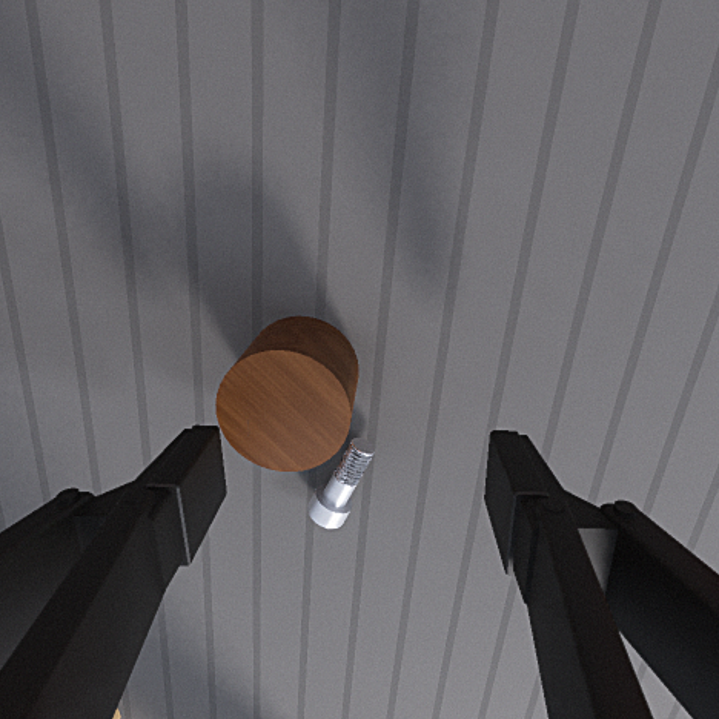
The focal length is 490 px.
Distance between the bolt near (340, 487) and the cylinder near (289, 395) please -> 0.054 m.
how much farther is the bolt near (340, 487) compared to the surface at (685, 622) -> 0.095 m.
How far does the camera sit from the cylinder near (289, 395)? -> 0.146 m.
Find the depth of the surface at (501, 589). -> 0.212 m.
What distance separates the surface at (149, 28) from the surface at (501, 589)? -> 0.240 m.
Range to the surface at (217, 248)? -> 0.166 m.
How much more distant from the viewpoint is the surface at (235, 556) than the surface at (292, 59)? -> 0.071 m.
